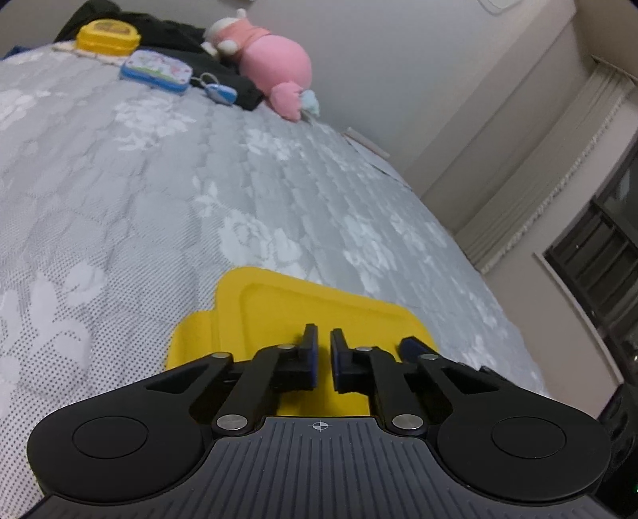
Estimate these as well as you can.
which one closer to camera, the blue patterned tin at [158, 71] or the pink plush toy at [275, 63]? Answer: the blue patterned tin
How far does the camera sit from pixel [505, 92]? Answer: 118 cm
I need to know: is the grey patterned mattress at [119, 200] nearer the camera than pixel [333, 16] is? True or false? Answer: true
How far away does pixel [296, 81] sit from the point where this was shot? Answer: 79 cm
hey which is further back, pixel [332, 166] or pixel [495, 221] Answer: pixel [495, 221]
Seen from the camera, which is farther off, pixel [437, 51] or pixel [476, 98]? Answer: pixel [476, 98]
